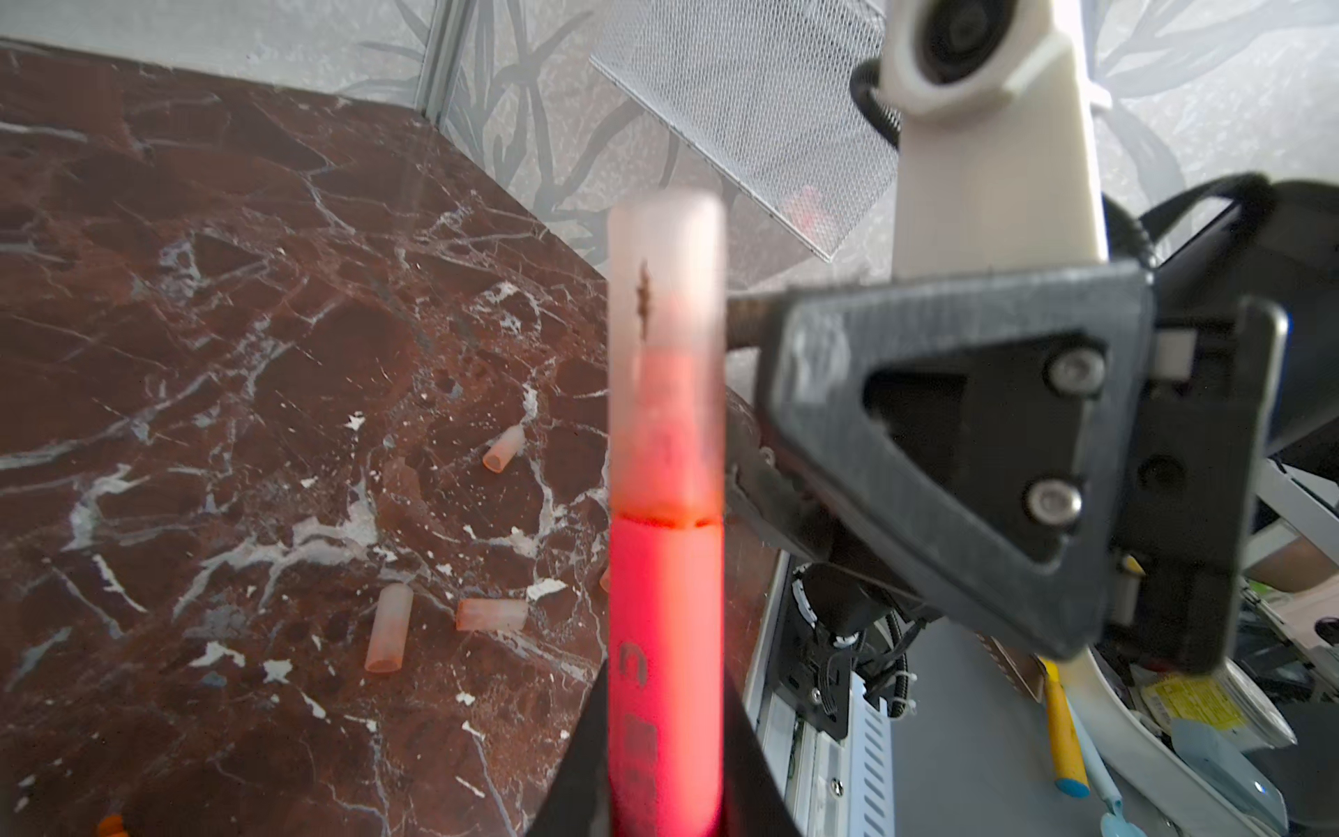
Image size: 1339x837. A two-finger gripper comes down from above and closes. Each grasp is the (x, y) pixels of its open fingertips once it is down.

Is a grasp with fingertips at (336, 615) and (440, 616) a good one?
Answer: Yes

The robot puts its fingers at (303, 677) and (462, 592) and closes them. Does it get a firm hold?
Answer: No

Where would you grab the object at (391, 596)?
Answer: [[345, 627], [428, 631]]

